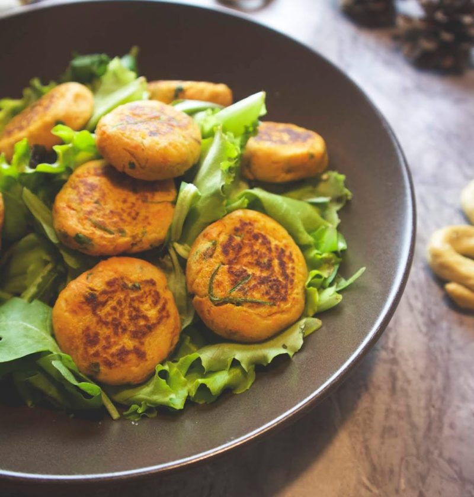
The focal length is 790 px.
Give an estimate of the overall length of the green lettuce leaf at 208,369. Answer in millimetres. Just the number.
95
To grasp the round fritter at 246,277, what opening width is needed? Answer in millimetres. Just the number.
59
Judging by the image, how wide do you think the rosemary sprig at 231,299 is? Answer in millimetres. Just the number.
14
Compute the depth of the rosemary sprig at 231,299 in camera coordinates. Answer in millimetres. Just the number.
350
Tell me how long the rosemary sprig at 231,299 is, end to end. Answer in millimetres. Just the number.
31
